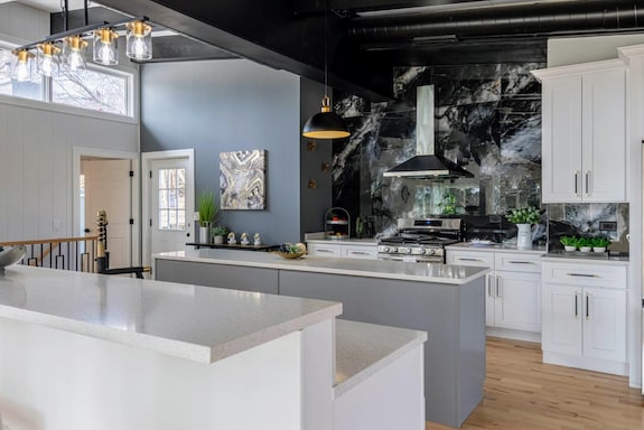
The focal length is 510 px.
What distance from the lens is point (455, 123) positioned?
5912 millimetres

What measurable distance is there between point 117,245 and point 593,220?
6175 millimetres

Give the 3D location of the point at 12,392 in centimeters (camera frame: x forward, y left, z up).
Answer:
(188, 114, -65)

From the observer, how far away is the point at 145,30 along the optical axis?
2.46 metres

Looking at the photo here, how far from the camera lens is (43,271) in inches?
81.4

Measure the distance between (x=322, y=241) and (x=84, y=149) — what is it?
3323mm

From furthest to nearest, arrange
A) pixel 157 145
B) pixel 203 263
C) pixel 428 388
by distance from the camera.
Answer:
pixel 157 145, pixel 203 263, pixel 428 388

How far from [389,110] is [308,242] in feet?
6.31

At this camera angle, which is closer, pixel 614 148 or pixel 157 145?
pixel 614 148

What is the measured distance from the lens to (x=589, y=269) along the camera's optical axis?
4.13 meters

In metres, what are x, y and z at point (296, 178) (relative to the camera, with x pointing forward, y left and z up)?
(6.17, 0.31, 0.44)

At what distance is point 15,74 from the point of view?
2.81 m

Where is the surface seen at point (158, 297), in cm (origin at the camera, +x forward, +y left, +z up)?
(145, 46, -23)

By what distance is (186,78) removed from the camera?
703 cm

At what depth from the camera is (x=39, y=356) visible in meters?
1.81

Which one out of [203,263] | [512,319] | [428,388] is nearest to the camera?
[428,388]

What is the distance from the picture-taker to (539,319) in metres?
4.81

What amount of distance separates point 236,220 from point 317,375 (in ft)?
18.3

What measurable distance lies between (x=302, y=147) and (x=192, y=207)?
1.89 metres

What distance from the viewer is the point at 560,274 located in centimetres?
428

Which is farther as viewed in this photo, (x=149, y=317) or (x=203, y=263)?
(x=203, y=263)

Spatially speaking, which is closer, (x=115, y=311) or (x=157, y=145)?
(x=115, y=311)

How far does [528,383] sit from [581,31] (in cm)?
282
